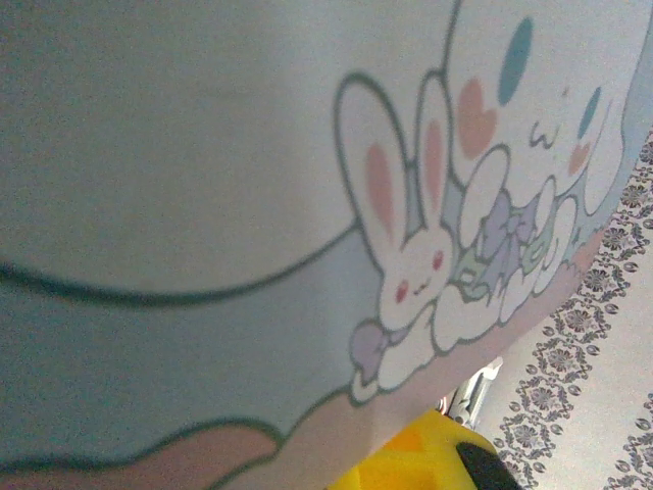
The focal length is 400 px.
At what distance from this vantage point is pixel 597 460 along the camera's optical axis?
51.4cm

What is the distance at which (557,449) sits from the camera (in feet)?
1.769

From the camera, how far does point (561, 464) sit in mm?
535

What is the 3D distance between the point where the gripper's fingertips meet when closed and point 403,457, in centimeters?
3.6

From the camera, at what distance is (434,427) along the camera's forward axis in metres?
0.067

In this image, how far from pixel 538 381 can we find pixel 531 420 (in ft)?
0.183

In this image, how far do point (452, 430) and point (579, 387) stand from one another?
23.28 inches

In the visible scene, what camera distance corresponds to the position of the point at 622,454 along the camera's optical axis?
500mm

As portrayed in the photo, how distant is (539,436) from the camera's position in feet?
1.815

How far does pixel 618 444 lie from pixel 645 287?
7.96 inches

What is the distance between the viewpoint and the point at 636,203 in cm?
52.1

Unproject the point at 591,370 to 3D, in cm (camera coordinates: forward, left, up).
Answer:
(52.8, -36.1, -16.2)

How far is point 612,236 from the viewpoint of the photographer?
0.532 meters

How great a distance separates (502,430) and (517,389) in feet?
0.213

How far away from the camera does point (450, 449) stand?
0.061 m

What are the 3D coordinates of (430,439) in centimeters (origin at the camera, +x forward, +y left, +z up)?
(6.4, -1.8, -3.1)

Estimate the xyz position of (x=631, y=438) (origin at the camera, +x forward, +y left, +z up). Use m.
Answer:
(0.497, -0.390, -0.238)

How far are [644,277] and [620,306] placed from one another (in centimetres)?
4.6

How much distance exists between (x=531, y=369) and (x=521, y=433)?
0.092 m
